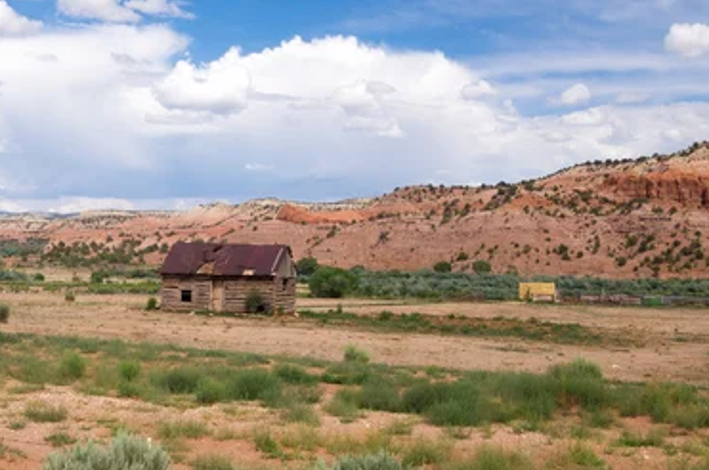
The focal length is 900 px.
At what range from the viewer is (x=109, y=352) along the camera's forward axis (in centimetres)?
2452

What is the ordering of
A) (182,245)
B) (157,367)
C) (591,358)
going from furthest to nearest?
(182,245), (591,358), (157,367)

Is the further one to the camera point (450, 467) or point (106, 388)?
point (106, 388)

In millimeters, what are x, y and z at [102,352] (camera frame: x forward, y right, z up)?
(24662, -6973, -3253)

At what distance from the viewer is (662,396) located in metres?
16.5

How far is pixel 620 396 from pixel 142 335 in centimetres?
2026

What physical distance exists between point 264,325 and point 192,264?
9.04 m

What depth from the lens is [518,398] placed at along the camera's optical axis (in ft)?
55.8

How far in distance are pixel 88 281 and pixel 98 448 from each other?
239 ft

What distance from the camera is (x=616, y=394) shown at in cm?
1726

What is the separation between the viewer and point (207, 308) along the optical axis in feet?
150

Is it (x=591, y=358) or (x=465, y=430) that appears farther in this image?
(x=591, y=358)

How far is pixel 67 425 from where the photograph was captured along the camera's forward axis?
13148 millimetres

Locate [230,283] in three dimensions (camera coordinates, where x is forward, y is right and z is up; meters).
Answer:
(46.23, -6.41, -2.52)

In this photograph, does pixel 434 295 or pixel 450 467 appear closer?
pixel 450 467

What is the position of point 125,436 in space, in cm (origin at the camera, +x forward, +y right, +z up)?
(700, -180, -158)

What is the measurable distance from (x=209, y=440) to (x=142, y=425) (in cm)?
147

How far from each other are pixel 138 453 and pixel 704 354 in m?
29.0

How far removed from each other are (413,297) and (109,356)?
40742 millimetres

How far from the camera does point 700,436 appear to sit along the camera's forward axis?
14.2 m

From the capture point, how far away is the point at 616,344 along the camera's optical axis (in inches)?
1380

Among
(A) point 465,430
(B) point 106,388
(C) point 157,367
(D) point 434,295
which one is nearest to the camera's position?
(A) point 465,430

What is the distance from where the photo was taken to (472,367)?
86.1 ft
